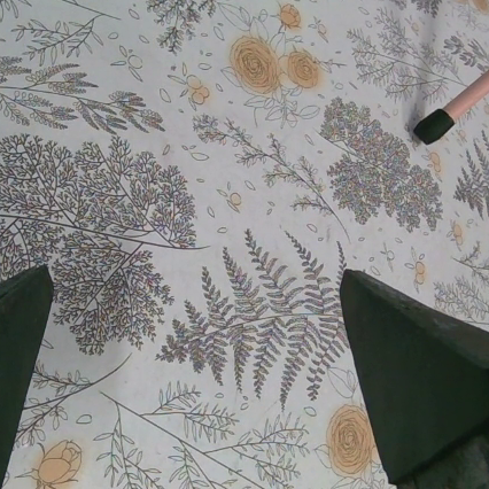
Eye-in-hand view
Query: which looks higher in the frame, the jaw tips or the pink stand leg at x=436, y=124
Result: the pink stand leg at x=436, y=124
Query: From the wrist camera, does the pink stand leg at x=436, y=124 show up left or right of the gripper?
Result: right
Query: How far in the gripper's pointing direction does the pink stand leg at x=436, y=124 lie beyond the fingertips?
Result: roughly 212 millimetres
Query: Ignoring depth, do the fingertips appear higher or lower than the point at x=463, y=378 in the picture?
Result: higher
